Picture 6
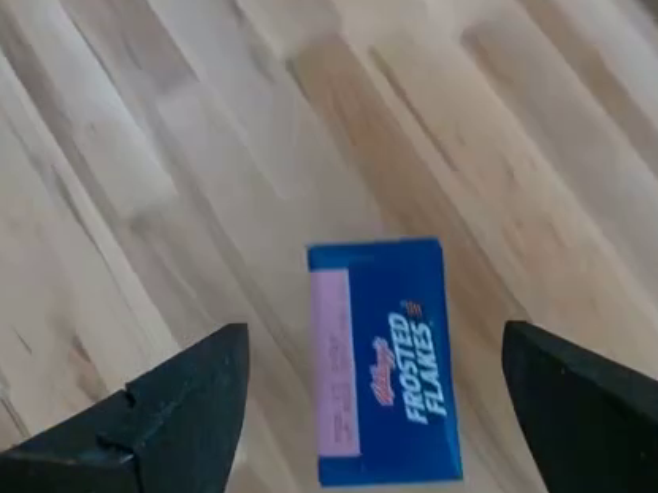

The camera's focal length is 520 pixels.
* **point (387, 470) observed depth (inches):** 5.8
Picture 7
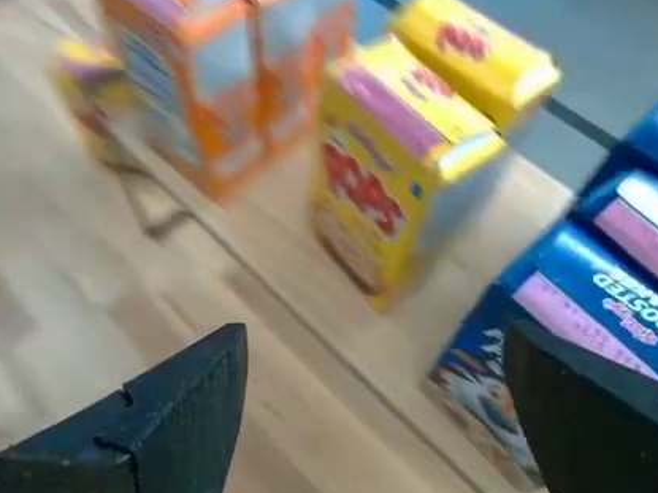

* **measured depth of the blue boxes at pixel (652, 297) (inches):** 6.8
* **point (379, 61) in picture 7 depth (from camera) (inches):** 8.6
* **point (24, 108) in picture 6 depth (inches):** 11.8
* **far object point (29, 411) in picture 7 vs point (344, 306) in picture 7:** point (29, 411) in picture 7
